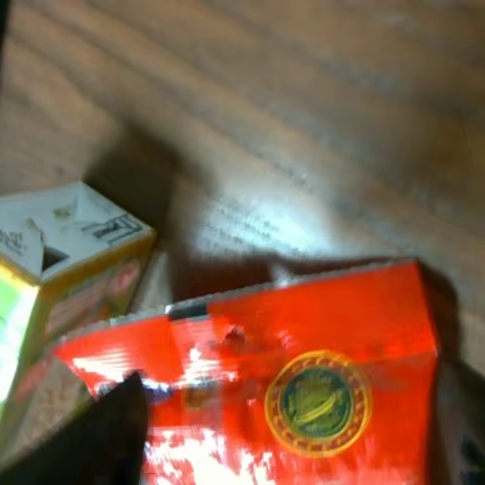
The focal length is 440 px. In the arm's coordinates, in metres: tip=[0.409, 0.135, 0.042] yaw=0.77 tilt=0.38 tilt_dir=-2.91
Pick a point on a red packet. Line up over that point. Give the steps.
Red packet: at (286, 369)
Going straight down, the gripper lands at: (315, 347)
Error right in the picture ≈ -0.008 m
Error up in the picture ≈ -0.006 m
Picture right, in the arm's axes = (cos(yaw), sin(yaw)) = (cos(0.77), sin(0.77)) = (0.718, 0.696)
Picture up, in the arm's axes = (-sin(yaw), cos(yaw)) = (-0.696, 0.718)
Move = error right * picture right + error up * picture up = -0.008 * (0.718, 0.696) + (-0.006) * (-0.696, 0.718) = (-0.002, -0.010) m
New position = tip + move = (0.409, 0.135) + (-0.002, -0.010) = (0.407, 0.125) m
Distance to move = sqrt((-0.002)^2 + (-0.010)^2) = 0.010 m
Already lined up (within 0.02 m)? 0.010 < 0.02, so yes
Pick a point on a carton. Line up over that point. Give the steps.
Carton: at (38, 256)
Going straight down, the gripper lands at: (315, 347)
Error right in the picture ≈ -0.073 m
Error up in the picture ≈ 0.024 m
Picture right, in the arm's axes = (cos(yaw), sin(yaw)) = (cos(0.77), sin(0.77)) = (0.718, 0.696)
Picture up, in the arm's axes = (-sin(yaw), cos(yaw)) = (-0.696, 0.718)
Move = error right * picture right + error up * picture up = -0.073 * (0.718, 0.696) + 0.024 * (-0.696, 0.718) = (-0.069, -0.034) m
New position = tip + move = (0.409, 0.135) + (-0.069, -0.034) = (0.340, 0.101) m
Distance to move = sqrt((-0.069)^2 + (-0.034)^2) = 0.077 m
Already lined up (within 0.02 m)? 0.077 >= 0.02, so no
